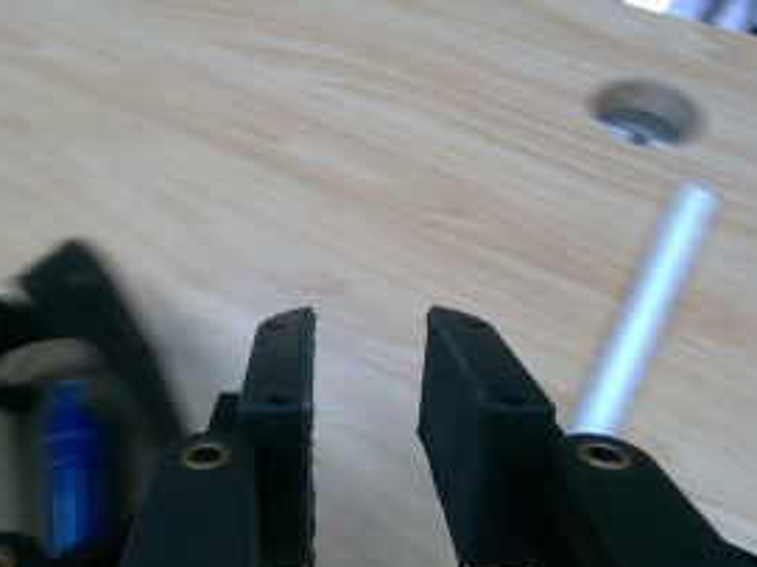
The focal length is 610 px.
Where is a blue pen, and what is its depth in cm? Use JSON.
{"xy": [65, 453], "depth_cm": 18.6}
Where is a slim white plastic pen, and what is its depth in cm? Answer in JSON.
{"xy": [646, 305], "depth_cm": 21.9}
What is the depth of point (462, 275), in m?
0.245
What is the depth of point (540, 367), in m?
0.220
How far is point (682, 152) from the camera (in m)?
0.274
